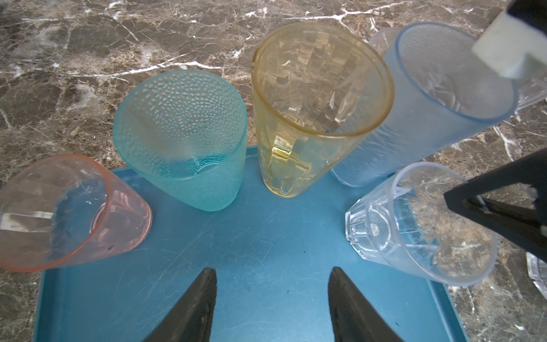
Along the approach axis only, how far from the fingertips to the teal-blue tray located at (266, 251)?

8.6cm.

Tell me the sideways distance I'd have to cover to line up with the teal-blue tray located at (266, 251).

Left by 0.3cm.

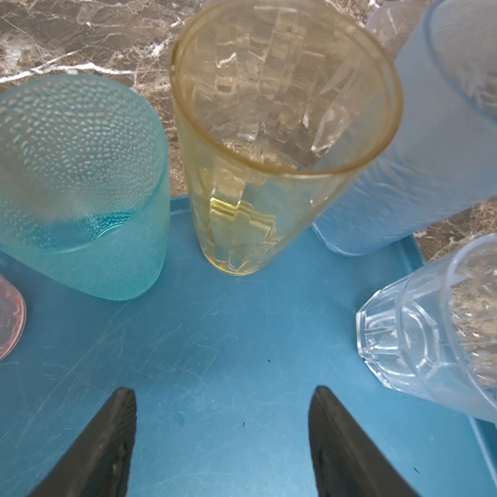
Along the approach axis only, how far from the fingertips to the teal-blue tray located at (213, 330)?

9.8cm.

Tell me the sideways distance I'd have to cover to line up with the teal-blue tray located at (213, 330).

Left by 0.3cm.

